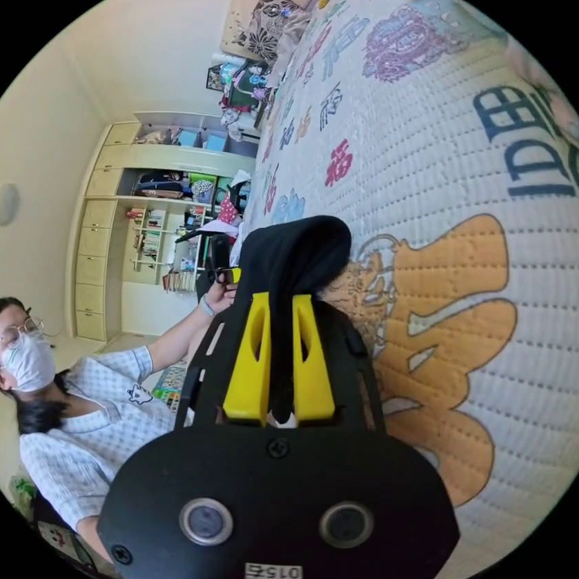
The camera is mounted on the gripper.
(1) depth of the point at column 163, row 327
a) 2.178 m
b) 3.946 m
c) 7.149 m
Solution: a
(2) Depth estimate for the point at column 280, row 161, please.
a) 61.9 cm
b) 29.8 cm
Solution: b
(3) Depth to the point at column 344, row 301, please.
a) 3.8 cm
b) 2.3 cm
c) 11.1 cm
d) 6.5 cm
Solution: c
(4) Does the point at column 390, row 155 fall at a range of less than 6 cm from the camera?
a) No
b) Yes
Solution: a
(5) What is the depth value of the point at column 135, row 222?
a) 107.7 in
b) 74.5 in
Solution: b
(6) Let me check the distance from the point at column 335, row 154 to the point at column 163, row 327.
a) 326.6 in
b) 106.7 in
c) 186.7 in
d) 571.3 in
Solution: b
